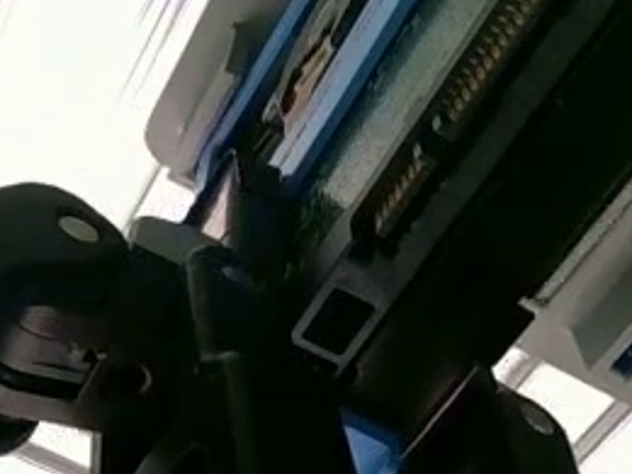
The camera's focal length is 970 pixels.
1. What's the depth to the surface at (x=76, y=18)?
278 mm, roughly.
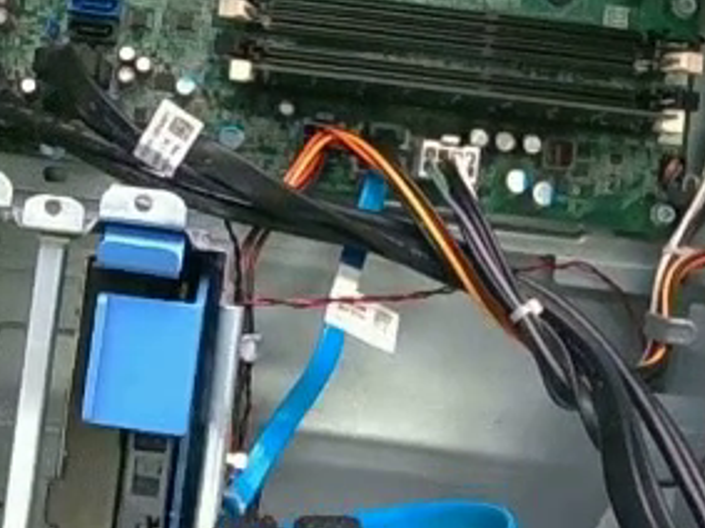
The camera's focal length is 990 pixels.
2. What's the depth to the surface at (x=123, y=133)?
270 mm, roughly.
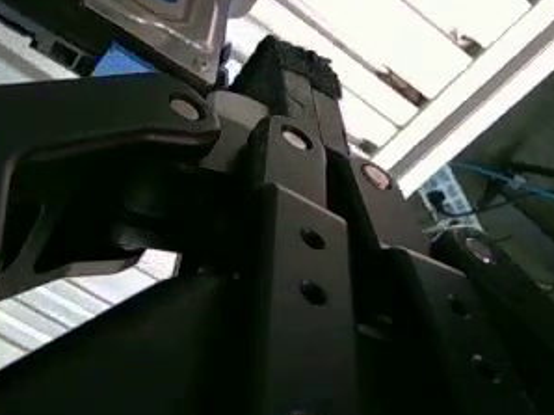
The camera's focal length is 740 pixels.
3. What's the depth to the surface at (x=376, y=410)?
85 mm, roughly.
